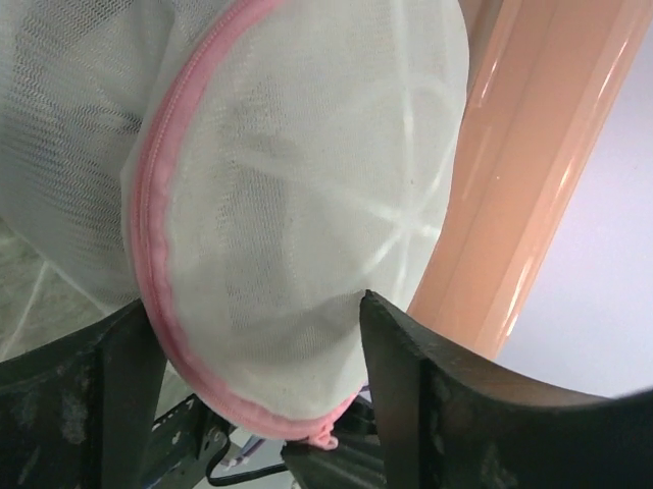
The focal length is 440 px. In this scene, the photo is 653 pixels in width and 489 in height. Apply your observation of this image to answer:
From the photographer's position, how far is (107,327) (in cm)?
9.9

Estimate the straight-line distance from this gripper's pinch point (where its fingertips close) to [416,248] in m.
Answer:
0.061

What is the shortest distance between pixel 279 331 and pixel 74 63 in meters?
0.092

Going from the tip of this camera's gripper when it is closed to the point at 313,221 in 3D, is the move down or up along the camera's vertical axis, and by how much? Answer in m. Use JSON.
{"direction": "up", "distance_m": 0.025}

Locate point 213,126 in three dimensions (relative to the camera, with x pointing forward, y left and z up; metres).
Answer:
(0.101, 0.026, 0.027)

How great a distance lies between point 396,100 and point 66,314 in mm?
185

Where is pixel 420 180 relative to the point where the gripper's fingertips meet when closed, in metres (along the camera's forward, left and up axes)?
(0.010, -0.053, 0.041)

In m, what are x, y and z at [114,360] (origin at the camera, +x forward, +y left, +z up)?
(0.093, 0.047, -0.026)

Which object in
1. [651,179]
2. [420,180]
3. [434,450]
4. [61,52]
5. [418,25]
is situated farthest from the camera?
[651,179]

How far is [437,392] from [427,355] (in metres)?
0.013

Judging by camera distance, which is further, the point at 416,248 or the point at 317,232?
the point at 416,248

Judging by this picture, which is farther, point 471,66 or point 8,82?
point 471,66

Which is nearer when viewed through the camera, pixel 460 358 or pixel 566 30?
pixel 460 358

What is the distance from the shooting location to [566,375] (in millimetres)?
618

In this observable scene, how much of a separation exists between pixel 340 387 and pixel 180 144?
0.330 ft

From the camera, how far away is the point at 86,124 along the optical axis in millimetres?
109

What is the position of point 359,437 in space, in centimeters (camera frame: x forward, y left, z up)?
(18.0, -1.3, -7.9)

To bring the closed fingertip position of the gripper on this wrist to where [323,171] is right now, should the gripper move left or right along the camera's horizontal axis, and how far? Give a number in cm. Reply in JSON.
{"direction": "right", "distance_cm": 2.0}

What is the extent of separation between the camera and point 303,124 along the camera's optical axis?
0.381ft

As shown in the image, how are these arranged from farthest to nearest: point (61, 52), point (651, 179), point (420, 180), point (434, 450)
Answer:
point (651, 179) → point (420, 180) → point (61, 52) → point (434, 450)

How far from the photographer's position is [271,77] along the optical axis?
0.351 ft

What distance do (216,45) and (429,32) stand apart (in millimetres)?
75

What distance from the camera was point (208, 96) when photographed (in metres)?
0.097

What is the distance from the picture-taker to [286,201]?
0.119 m

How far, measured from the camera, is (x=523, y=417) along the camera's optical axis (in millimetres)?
51

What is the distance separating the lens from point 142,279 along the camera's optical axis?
0.333 feet

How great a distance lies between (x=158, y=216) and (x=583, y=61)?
399 millimetres
